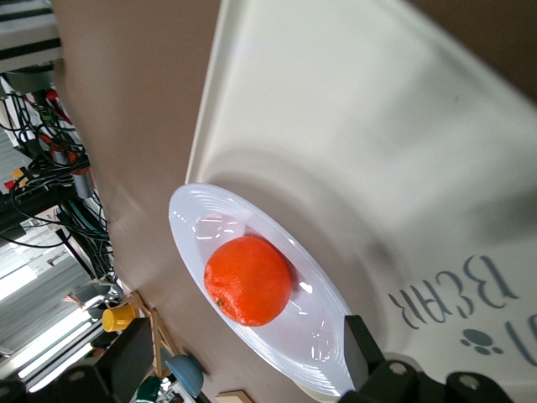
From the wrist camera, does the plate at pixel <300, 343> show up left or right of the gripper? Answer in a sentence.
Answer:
With the gripper as reference, the plate at pixel <300, 343> sits to the right.
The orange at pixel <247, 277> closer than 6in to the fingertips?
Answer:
yes
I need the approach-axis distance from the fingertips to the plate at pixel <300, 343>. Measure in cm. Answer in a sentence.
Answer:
Ignoring sideways offset, the plate at pixel <300, 343> is ahead of the fingertips along the gripper's pointing direction by 13cm.
